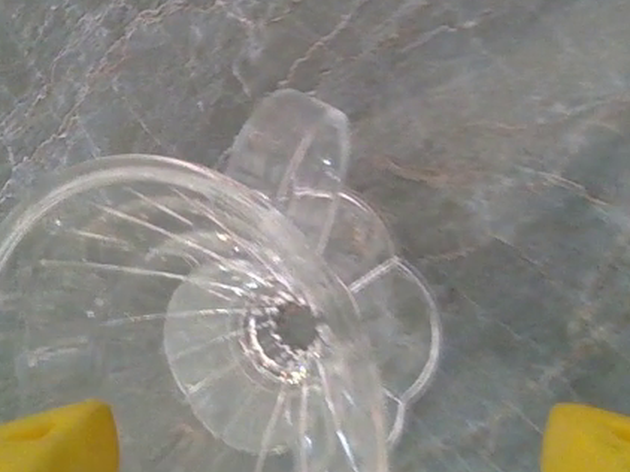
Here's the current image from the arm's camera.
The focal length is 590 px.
Estimate how far from the lens pixel column 248, row 353 is. Answer in centimeters. No need to be exact.

20

What depth does the camera see pixel column 154, row 76 at? Answer in centimeters. No need to be exact.

21

quick q: pixel column 17, row 410 under 40 centimetres from the cam?

yep

Give me the range from the camera to pixel column 96, row 471. Answer in centimeters. No need to be exact.

9

Tell me the distance from the viewpoint to pixel column 535, row 347. Answer in centimeters. No need to be exact.

17

